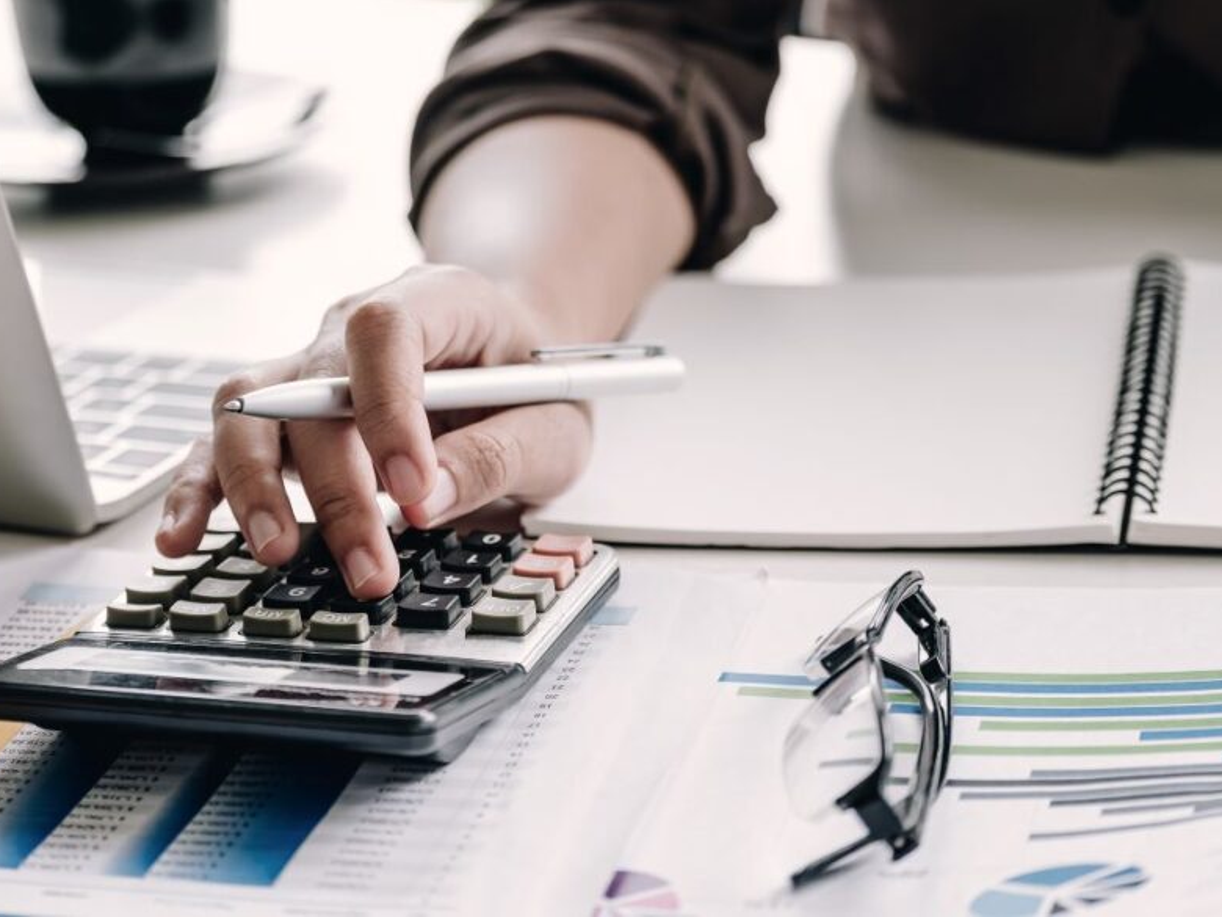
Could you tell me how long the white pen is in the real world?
13.8 cm
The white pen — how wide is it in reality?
1.2 cm
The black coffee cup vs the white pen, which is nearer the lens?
the white pen
